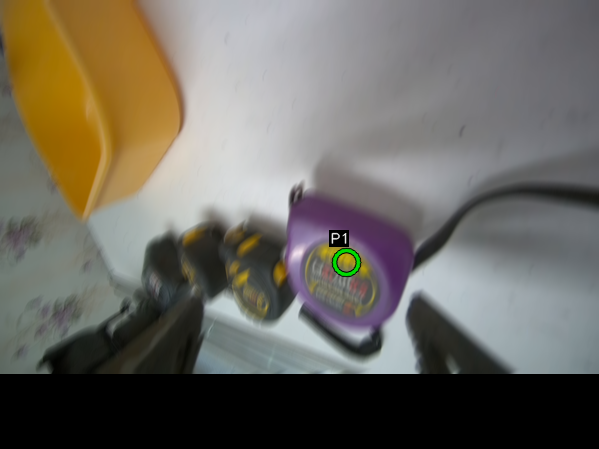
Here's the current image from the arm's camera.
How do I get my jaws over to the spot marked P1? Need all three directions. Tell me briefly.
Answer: 2.2 cm to the right, 0.8 cm up and 1.6 cm forward in the gripper frame.
